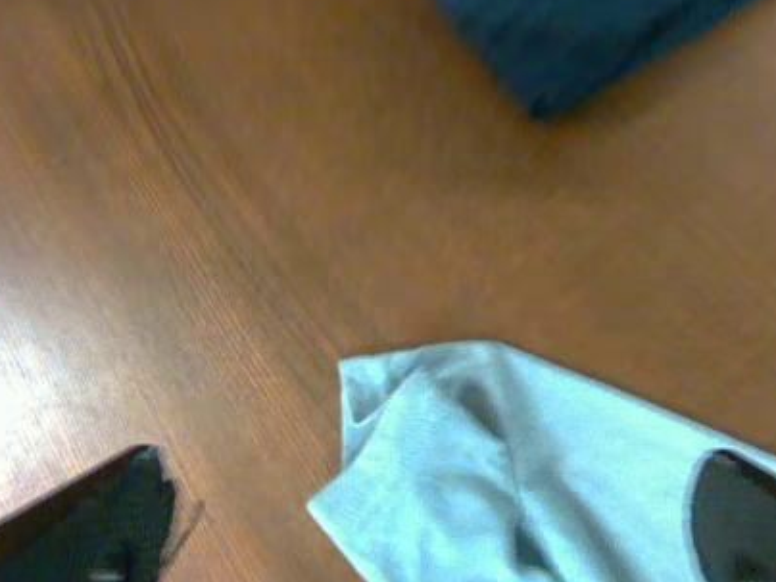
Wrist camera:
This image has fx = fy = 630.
Suppose a robot must pull the navy garment at (565, 25), not push it, so it lines up with the image centre. Which side of the navy garment at (565, 25) should the gripper hold, right or left? Format: JSON
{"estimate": "left"}
If a pan meant to centre the teal fabric at (509, 490) went the right way but far too far, which edge of the view would the teal fabric at (509, 490) drift toward, left or right? Format: JSON
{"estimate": "left"}
